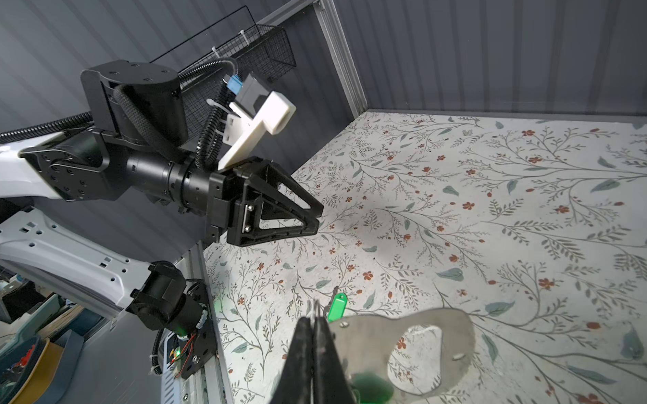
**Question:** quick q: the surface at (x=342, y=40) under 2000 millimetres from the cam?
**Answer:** yep

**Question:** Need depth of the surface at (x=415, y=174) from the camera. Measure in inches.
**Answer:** 19.8 inches

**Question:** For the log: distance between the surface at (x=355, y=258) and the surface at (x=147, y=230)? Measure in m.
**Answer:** 0.606 metres

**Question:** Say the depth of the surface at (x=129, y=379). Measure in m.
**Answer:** 0.461 metres

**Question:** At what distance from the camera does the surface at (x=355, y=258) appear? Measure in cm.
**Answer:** 42.5 centimetres

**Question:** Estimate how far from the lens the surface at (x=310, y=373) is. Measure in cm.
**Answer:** 6.7 centimetres

